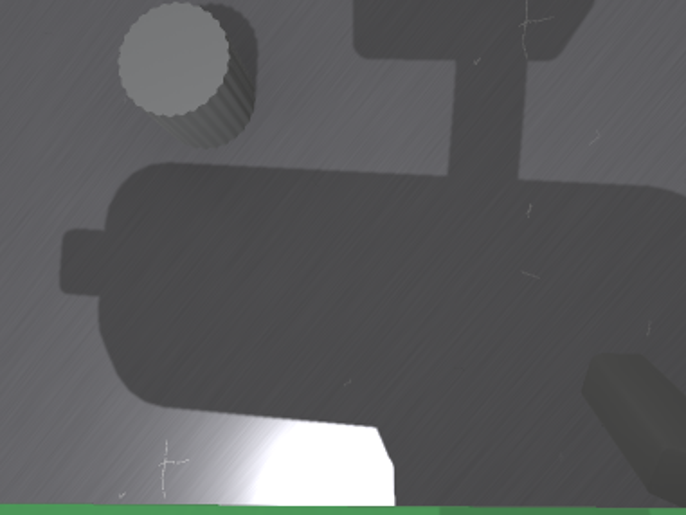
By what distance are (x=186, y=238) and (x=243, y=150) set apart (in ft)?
0.106

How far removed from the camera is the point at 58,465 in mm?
171

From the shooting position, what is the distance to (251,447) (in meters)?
0.168

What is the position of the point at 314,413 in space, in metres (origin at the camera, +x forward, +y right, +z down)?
(0.167, -0.009, 0.046)

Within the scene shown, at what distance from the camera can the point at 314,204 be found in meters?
0.174

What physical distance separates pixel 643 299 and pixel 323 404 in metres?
0.093

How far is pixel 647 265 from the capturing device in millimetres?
165

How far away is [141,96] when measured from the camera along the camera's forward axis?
15.0 centimetres

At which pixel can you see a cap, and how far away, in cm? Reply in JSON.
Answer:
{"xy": [186, 74], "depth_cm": 15.0}

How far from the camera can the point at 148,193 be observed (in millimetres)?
178

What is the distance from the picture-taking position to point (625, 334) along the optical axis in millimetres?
163

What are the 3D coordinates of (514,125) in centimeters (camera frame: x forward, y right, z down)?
(17.2, 4.8, -3.7)

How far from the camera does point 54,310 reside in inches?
6.95

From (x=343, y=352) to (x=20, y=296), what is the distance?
0.343 feet
